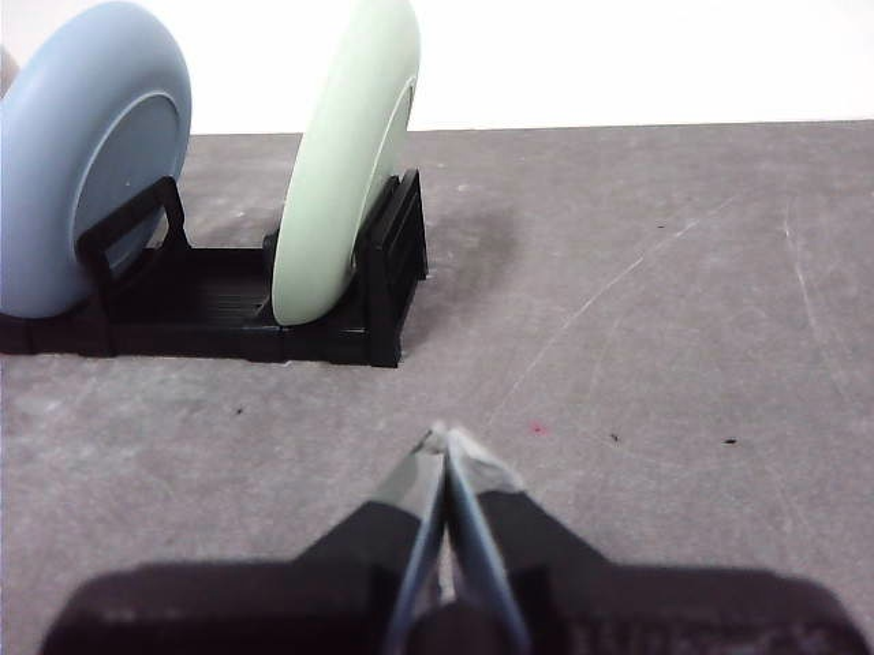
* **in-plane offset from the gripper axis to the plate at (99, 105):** 175 millimeters left and 63 millimeters up
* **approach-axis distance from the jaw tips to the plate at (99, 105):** 215 millimeters
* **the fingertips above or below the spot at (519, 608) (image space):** above
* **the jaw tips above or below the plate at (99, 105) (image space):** below
